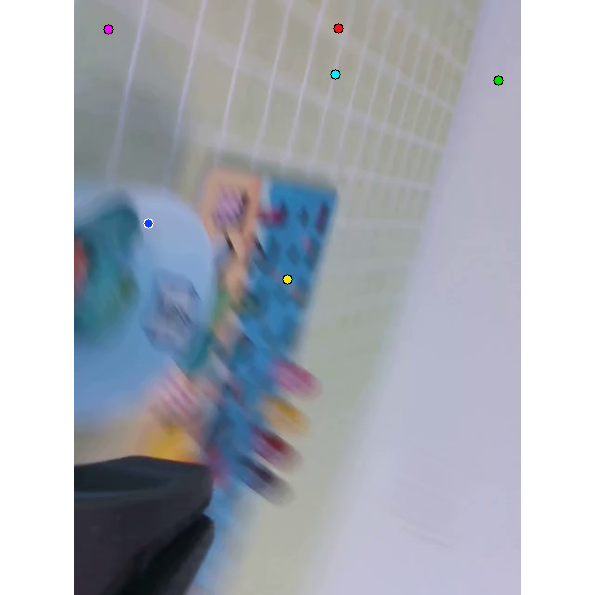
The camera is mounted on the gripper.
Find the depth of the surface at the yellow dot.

The distance from the camera to the surface at the yellow dot comes out to 50.4 centimeters.

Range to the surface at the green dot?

The surface at the green dot appears at a camera distance of 67.3 centimeters.

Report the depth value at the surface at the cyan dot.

Measured from the camera, the surface at the cyan dot is 43.0 centimeters away.

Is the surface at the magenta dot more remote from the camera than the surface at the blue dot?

no

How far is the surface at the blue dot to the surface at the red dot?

A string stretched from the surface at the blue dot to the surface at the red dot would measure 21.3 centimeters.

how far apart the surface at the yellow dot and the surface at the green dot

Between the surface at the yellow dot and the surface at the green dot, the distance is 38.4 centimeters.

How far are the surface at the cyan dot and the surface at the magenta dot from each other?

In the real scene, the surface at the cyan dot and the surface at the magenta dot are separated by 21.7 centimeters, point to point.

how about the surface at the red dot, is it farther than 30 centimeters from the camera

yes

